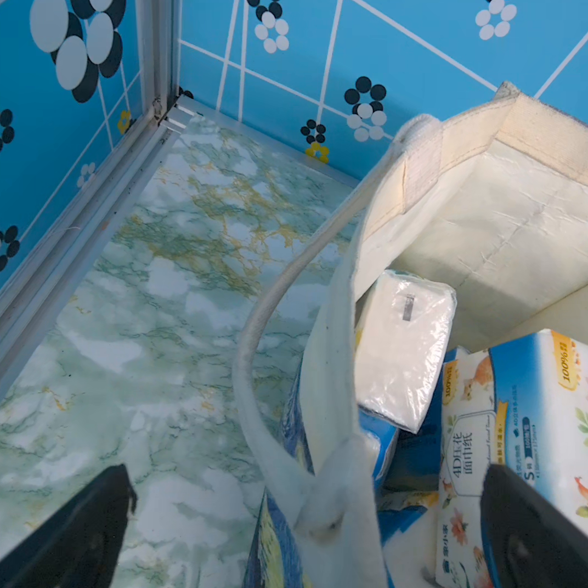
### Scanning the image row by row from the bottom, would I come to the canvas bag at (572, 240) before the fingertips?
No.

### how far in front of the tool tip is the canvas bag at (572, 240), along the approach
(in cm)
18.4 cm forward.

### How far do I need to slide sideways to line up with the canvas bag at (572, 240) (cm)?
Close to 19.6 cm right.

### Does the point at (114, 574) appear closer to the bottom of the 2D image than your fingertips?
Yes.

